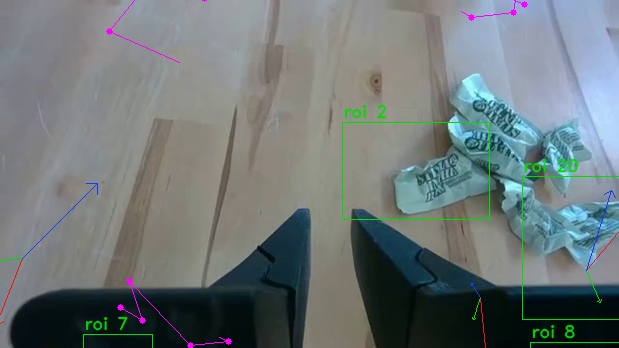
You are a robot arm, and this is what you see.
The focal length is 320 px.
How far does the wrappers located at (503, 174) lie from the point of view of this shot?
17.2 centimeters
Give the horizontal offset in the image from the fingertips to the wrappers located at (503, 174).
Right: 9.7 centimeters
